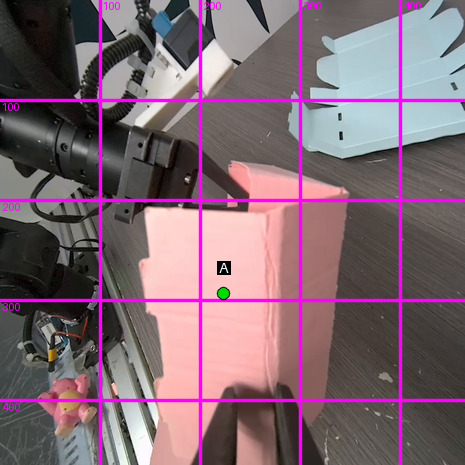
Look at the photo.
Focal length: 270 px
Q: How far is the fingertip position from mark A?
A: Around 3.8 cm.
